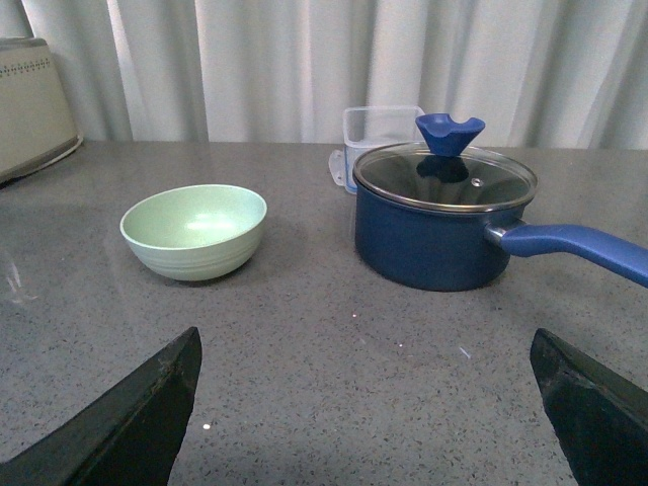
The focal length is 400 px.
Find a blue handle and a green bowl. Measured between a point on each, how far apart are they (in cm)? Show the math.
Blue handle: at (605, 250), depth ≈ 24.9 cm
Green bowl: at (194, 232), depth ≈ 42.8 cm
Offset in the image plane ≈ 31.4 cm
Depth offset = 42.8 − 24.9 = 17.9 cm
Distance = √(offset in the image plane² + depth offset²) = √(31.4² + 17.9²) = 36.1 cm
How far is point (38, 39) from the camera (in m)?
0.619
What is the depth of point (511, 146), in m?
0.757
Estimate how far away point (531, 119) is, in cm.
75.1
